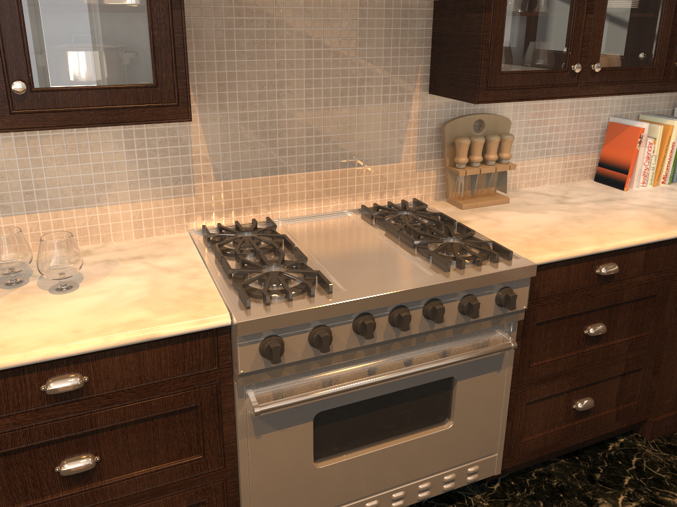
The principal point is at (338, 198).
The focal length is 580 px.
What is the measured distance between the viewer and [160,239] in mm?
1916

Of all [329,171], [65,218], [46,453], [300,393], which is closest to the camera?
[46,453]

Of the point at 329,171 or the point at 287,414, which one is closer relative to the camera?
the point at 287,414

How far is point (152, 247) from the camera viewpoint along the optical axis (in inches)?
72.8

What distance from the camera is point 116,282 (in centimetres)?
161

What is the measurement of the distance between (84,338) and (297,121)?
1011mm

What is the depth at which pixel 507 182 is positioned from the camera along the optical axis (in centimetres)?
248

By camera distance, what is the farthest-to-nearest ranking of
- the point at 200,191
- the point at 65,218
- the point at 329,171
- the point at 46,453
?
1. the point at 329,171
2. the point at 200,191
3. the point at 65,218
4. the point at 46,453

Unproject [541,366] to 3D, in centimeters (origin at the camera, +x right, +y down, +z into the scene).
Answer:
(69, 57, 198)

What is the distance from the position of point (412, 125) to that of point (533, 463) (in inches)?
53.4

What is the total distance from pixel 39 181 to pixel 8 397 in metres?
0.69

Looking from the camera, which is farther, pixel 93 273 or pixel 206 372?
pixel 93 273

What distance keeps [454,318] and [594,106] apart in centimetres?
139

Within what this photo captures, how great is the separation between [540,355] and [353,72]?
1.17 meters

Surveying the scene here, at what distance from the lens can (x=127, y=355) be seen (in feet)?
4.54

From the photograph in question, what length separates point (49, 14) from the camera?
1395mm

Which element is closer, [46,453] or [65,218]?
[46,453]

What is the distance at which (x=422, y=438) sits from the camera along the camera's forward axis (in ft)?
5.99

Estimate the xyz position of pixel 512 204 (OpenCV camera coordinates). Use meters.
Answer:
(0.69, 0.03, 2.30)

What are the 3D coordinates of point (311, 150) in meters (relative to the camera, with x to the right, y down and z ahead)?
(-0.10, -0.17, 2.08)

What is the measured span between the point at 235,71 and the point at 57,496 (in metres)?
1.28

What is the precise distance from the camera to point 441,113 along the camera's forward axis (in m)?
2.25

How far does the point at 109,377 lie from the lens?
1382 mm
